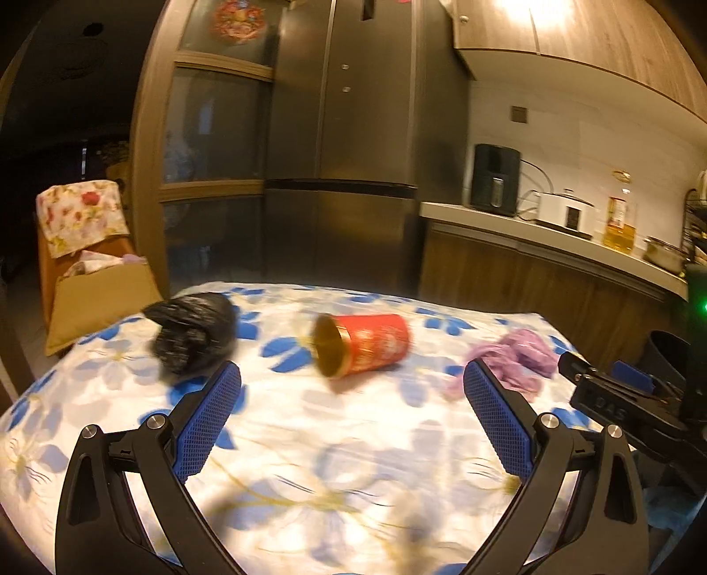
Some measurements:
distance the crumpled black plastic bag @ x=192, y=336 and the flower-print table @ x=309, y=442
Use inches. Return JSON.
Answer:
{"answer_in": 5.3}
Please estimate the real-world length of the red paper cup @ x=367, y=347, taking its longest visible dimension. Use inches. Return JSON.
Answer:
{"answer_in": 4.0}
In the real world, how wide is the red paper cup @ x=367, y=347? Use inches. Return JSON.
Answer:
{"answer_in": 2.0}
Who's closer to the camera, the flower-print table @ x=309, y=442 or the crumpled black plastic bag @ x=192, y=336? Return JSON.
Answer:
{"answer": "flower-print table"}
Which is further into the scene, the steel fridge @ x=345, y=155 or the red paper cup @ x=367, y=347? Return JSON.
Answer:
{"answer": "steel fridge"}
